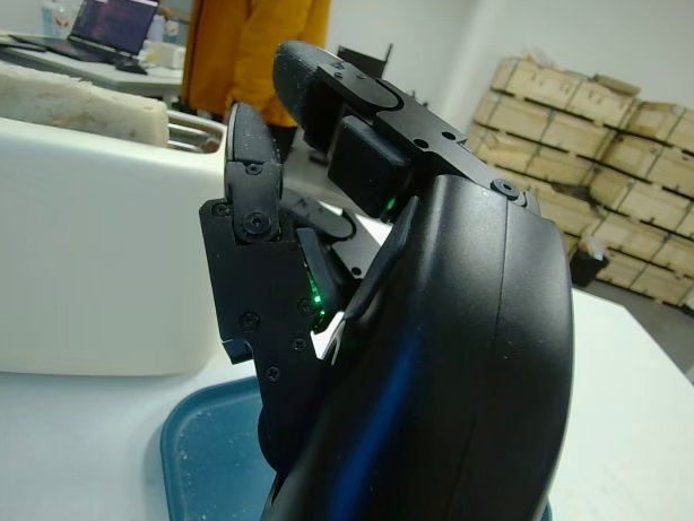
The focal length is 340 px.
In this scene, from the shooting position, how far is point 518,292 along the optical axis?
2.46 inches

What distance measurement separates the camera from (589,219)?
9.756ft

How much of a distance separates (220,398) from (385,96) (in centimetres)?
22.9

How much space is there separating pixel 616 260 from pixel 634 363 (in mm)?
3198

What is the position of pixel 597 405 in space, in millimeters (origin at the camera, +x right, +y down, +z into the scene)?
(269, 156, 378)

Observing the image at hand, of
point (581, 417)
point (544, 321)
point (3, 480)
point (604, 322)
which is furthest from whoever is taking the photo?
point (604, 322)

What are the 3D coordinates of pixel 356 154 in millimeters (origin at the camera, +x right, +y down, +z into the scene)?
(3, -29, 92)

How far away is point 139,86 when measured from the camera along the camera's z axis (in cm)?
109.7

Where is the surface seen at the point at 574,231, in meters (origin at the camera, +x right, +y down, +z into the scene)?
(1.965, -0.256, 3.018)

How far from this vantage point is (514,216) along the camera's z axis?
2.93 inches

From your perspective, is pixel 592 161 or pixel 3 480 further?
pixel 592 161

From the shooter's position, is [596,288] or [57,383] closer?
[57,383]

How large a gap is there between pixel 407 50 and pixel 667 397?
374.9 centimetres

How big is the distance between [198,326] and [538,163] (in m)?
3.52

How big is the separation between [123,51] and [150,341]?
1.68m

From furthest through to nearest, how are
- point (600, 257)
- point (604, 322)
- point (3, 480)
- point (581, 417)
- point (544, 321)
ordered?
point (600, 257) → point (604, 322) → point (581, 417) → point (3, 480) → point (544, 321)

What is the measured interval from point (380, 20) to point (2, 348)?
407.4 centimetres

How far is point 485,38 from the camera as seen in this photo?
3.14 meters

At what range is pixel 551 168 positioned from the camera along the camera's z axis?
3.11m

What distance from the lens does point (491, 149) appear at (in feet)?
10.15

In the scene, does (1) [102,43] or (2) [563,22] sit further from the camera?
(2) [563,22]

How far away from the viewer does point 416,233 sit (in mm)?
67

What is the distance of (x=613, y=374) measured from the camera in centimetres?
43.6
